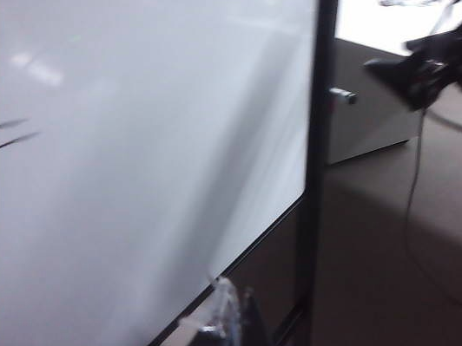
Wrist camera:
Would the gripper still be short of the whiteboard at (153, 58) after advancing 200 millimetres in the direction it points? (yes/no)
yes
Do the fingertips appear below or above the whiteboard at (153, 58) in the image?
below
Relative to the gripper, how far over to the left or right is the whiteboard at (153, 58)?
93 millimetres left
